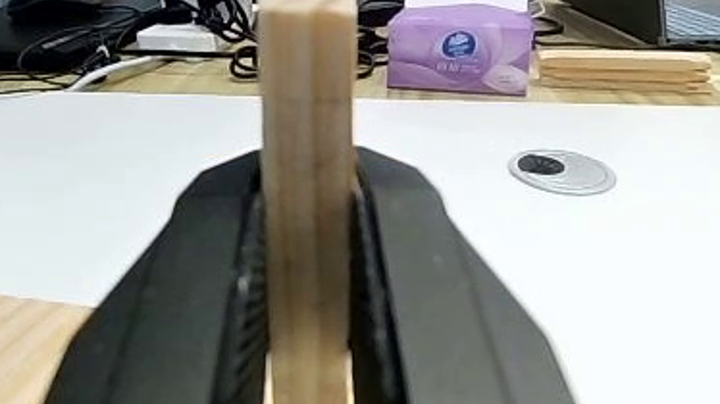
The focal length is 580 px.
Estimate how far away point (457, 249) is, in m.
0.070
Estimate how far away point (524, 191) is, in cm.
28.3
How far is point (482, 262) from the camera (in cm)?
6.8
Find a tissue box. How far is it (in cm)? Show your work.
Position in the image: (449, 45)
Edges: (389, 34), (531, 41)
Size in pixels = √((531 − 389)² + (41 − 34)²) = 142 px
True size ≈ 11.5 cm
Depth = focal length × true size ÷ size in pixels = 580 × 11.5 ÷ 142 = 47.0 cm
